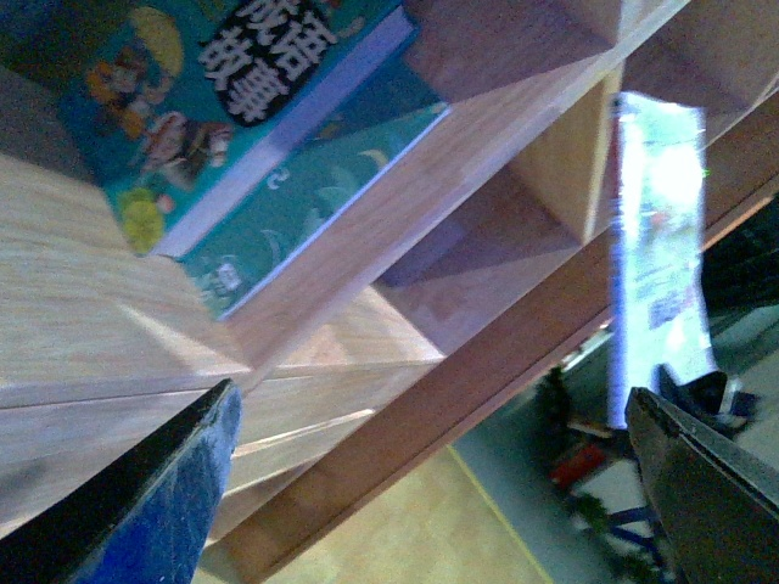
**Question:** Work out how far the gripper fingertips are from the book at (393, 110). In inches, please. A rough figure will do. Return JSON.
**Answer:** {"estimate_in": 11}

